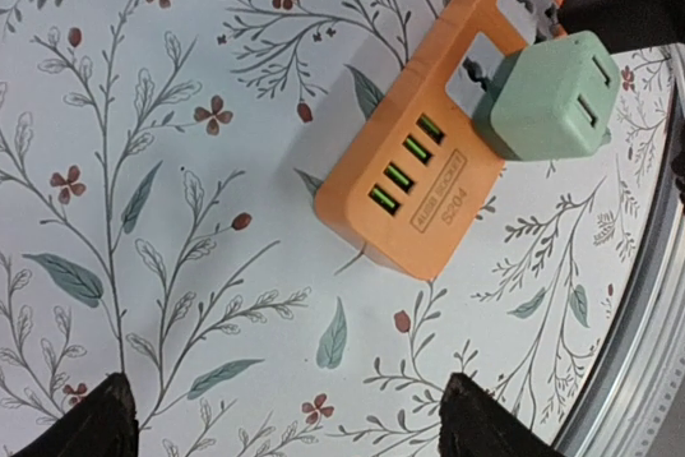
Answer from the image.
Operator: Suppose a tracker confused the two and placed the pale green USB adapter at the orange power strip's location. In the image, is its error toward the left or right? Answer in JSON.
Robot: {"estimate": "left"}
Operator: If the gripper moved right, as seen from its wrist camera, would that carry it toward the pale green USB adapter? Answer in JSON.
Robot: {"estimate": "yes"}
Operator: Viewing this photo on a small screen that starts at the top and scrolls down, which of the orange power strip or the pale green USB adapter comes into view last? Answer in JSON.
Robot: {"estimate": "the orange power strip"}
